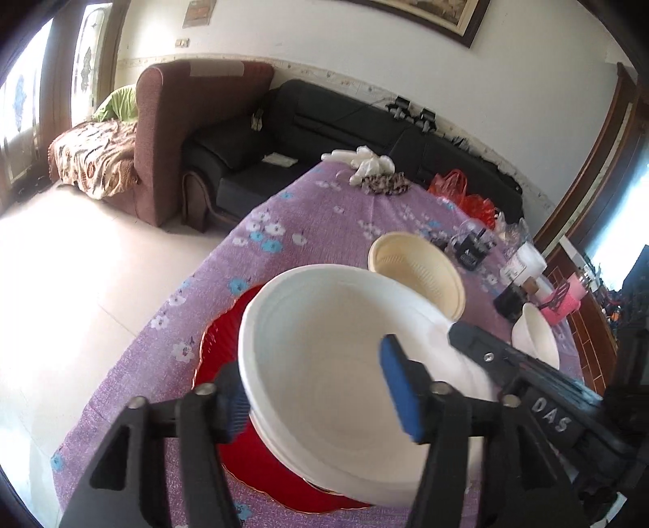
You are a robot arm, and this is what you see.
- What is the distance between the camera and the spot at pixel column 121, row 328?
- 31.6 in
- How distant is the spot at pixel column 381, row 323 from the spot at pixel column 360, row 299?
- 0.9 in
- Which is farther out, the spot at pixel column 472, row 406 or the spot at pixel column 490, row 271?
- the spot at pixel column 490, row 271
- Estimate depth: the spot at pixel column 360, row 299.
- 6.5 in
- Which one is closer up, the spot at pixel column 381, row 323 or the spot at pixel column 487, row 225?
- the spot at pixel column 381, row 323
